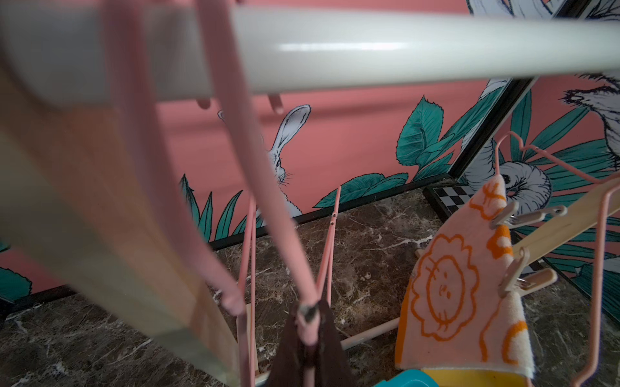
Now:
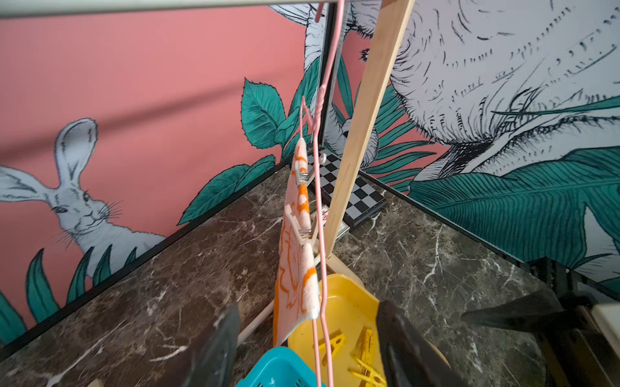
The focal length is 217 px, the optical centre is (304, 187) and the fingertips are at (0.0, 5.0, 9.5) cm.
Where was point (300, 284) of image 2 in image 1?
[496, 331]
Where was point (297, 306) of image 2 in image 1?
[481, 351]
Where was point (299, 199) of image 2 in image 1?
[499, 240]
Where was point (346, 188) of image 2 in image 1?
[547, 247]
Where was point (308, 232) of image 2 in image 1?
[517, 280]
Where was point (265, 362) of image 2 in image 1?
[407, 380]
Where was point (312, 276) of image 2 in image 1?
[524, 331]
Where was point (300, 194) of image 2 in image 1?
[501, 235]
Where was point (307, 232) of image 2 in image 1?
[516, 280]
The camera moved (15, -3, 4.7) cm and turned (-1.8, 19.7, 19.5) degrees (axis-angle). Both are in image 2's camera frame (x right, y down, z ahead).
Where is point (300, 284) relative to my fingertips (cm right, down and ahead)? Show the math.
Match in image 1: (496, 331)
Lens distortion: small
With the camera's turn undone = (496, 331) rotated by (1.8, -19.7, -19.5) degrees = (415, 247)
Shift in x = 415 - 300 = 115 px
Pixels from centre = 415 - 304 = 111 px
Depth = (focal length × move right - pixels from centre × move ahead) / shift = (217 × 15 - 111 × 4.7) / 115 = (3255 - 521.7) / 115 = 2733.3 / 115 = 23.8 cm
Right of the camera ≈ -0.5 cm
Down from the camera ≈ 10.0 cm
Offset = (right, down, depth) - fingertips = (-0.5, 10.0, 23.8) - (0.0, 5.0, 9.5) = (-0.5, 5.0, 14.3) cm
Would the fingertips close on that exact spot? no
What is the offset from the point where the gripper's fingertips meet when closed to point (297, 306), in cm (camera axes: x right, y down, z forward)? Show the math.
Match in image 1: (481, 351)
Lens distortion: small
With the camera's turn undone = (481, 351) rotated by (1.8, -19.7, -19.5) degrees = (411, 267)
Shift in x = 411 - 297 = 114 px
Pixels from centre = 411 - 304 = 107 px
Depth = (focal length × move right - pixels from centre × move ahead) / shift = (217 × 15 - 107 × 4.7) / 114 = (3255 - 502.9) / 114 = 2752.1 / 114 = 24.1 cm
Right of the camera ≈ -0.8 cm
Down from the camera ≈ 12.4 cm
Offset = (right, down, depth) - fingertips = (-0.8, 12.4, 24.1) - (0.0, 5.0, 9.5) = (-0.8, 7.4, 14.6) cm
Would the fingertips close on that exact spot? no
